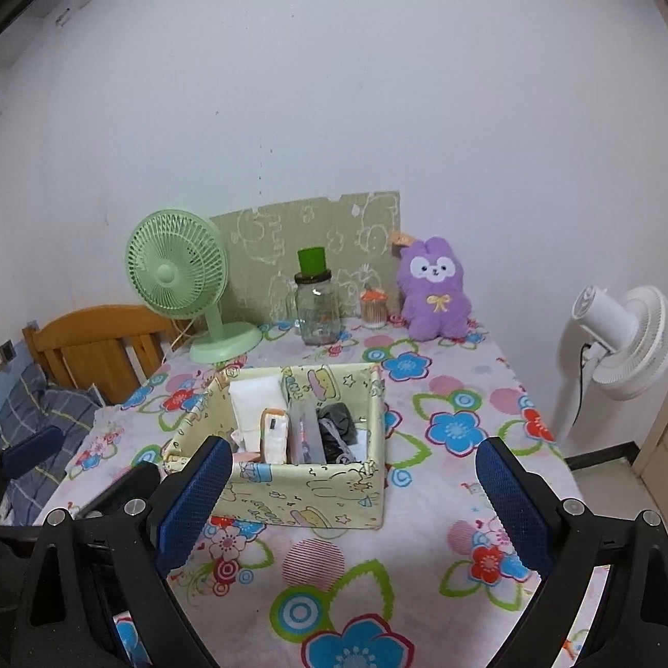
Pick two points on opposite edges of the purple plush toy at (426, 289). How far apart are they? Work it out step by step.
Real size ≈ 11.7 cm
Edges: (403, 293), (462, 285)
Size in the image = √((462 - 403)² + (293 - 285)²) = 60 px
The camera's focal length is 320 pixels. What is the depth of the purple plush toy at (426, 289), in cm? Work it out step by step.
Distance = focal length × real size / size in the image = 320 × 11.7 / 60 = 62.4 cm
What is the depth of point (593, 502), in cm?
86.4
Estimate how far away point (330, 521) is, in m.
0.259
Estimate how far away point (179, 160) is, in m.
0.567
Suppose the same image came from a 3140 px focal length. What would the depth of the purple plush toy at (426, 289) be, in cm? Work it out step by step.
Distance = focal length × real size / size in the image = 3140 × 11.7 / 60 = 612.3 cm
